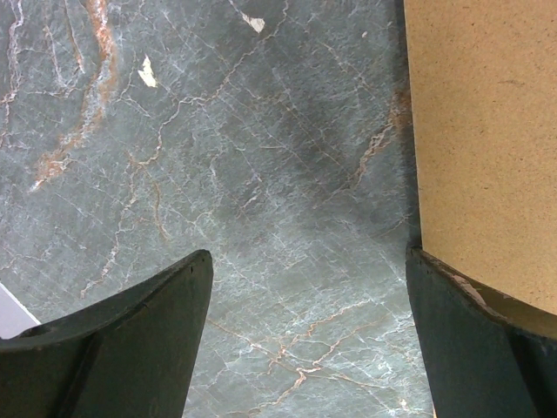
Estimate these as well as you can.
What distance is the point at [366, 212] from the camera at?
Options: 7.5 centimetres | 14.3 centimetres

14.3 centimetres

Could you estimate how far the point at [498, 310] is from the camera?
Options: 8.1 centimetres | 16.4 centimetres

8.1 centimetres

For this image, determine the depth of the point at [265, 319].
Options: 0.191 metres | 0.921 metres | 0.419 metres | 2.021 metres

0.191 metres

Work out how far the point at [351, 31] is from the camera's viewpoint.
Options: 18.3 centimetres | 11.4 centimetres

11.4 centimetres

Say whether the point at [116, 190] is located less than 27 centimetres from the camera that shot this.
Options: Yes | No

Yes

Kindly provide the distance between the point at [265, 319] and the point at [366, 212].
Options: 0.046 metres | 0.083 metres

0.083 metres

